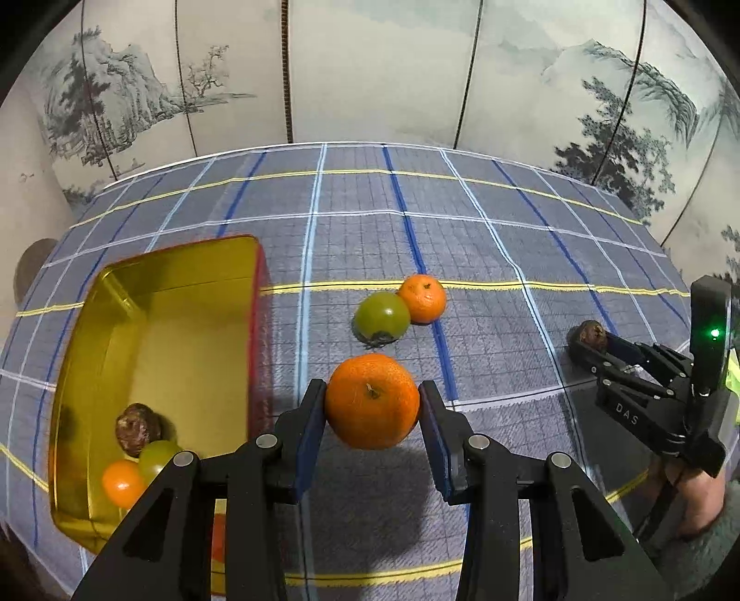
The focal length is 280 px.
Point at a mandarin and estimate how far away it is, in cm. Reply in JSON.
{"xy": [372, 401], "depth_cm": 9.9}
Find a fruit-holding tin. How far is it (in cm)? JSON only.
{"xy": [157, 282], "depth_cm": 21.0}
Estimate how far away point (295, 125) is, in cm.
66.0
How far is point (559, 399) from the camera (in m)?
0.182
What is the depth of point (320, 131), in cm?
68.8
